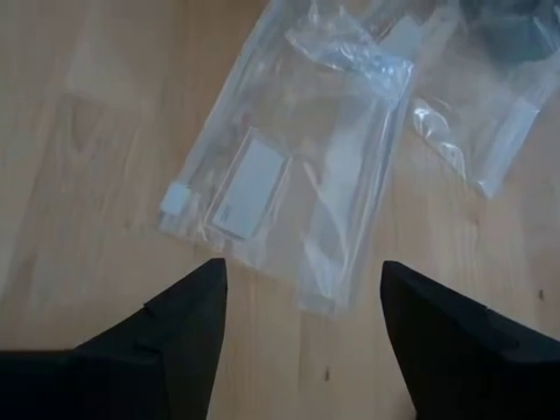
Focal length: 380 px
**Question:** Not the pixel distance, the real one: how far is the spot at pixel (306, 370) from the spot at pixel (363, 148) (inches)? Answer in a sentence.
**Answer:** The distance of the spot at pixel (306, 370) from the spot at pixel (363, 148) is about 5.2 inches.

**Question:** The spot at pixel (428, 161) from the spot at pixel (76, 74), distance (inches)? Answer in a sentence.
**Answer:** distance from the spot at pixel (428, 161) to the spot at pixel (76, 74) is roughly 8.5 inches

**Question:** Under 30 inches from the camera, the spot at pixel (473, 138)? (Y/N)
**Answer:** Y

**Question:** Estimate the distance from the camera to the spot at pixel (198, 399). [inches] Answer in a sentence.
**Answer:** The distance from the camera to the spot at pixel (198, 399) comes out to 3.0 inches.

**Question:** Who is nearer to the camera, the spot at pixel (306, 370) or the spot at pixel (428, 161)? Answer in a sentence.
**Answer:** Looking at the spot at pixel (306, 370) and the spot at pixel (428, 161), what sits nearer the lens is the spot at pixel (306, 370).

